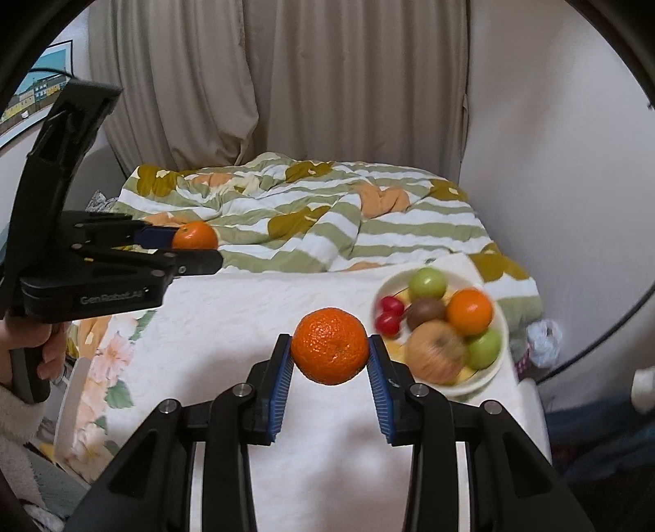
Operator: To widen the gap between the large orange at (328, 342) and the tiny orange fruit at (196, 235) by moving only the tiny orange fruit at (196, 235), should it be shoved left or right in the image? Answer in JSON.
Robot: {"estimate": "left"}
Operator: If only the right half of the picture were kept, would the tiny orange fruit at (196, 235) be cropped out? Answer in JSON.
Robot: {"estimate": "yes"}
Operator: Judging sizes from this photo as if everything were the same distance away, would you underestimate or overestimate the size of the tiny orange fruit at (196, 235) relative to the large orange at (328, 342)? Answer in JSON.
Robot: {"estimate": "underestimate"}
